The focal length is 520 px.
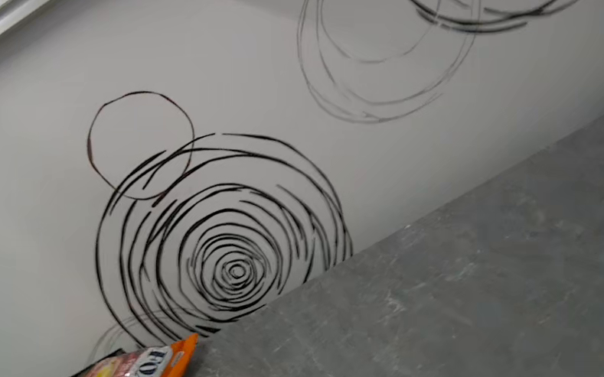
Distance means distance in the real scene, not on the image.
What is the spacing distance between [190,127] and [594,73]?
470mm

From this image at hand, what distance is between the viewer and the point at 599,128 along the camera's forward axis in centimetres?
59.4

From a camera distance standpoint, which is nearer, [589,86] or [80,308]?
[80,308]

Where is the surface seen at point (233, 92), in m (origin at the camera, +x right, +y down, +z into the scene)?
(-0.081, -0.098, 0.583)

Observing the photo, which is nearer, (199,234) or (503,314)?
(503,314)

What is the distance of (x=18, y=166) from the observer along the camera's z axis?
1.788 ft

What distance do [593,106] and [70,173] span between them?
2.030 ft

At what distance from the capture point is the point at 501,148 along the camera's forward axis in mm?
675

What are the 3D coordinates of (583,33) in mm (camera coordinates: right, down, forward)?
(305, -157, 657)

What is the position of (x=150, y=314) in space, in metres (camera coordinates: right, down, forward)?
(-0.198, 0.154, 0.630)

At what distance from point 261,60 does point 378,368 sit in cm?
32.9

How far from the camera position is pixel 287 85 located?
1.954ft

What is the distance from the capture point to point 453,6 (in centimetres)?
61.5

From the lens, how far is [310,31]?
1.922ft

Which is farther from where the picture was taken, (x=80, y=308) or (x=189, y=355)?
(x=80, y=308)

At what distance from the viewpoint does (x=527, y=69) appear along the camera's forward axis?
25.77 inches

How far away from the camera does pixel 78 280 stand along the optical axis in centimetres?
59.6

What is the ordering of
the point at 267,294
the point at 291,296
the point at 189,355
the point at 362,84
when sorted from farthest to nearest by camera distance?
the point at 267,294, the point at 362,84, the point at 291,296, the point at 189,355

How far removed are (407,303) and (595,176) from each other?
0.205 metres

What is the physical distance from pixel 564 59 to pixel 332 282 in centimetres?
36.0

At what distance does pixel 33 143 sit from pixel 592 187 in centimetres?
56.1

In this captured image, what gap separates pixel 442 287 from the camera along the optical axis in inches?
19.03

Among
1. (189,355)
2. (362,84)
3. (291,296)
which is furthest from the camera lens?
(362,84)
